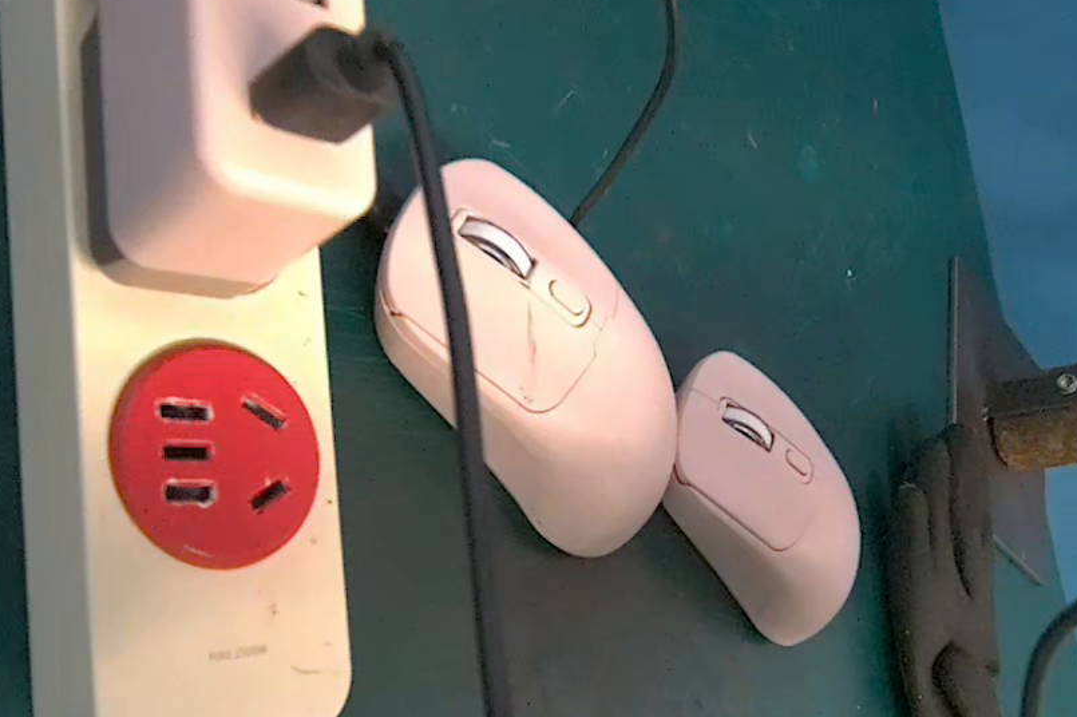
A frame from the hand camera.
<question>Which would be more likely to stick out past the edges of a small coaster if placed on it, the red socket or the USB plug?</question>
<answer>the red socket</answer>
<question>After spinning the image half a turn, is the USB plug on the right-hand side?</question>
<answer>yes</answer>
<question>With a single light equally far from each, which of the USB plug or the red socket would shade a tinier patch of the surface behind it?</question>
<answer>the USB plug</answer>
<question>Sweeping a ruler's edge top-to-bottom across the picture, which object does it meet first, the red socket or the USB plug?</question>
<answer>the USB plug</answer>
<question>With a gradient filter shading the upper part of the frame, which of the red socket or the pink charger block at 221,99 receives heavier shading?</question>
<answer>the pink charger block</answer>
